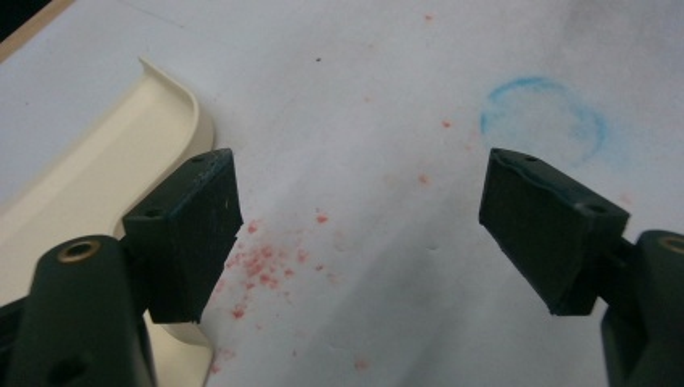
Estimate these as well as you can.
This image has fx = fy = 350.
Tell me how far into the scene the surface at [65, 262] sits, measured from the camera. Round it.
Around 0.07 meters.
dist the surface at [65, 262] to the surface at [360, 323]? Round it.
Around 0.09 meters.
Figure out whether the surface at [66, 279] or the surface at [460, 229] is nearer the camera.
The surface at [66, 279].
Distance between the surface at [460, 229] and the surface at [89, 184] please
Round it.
Around 0.20 meters.
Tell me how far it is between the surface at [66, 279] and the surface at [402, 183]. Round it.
Around 0.12 meters.
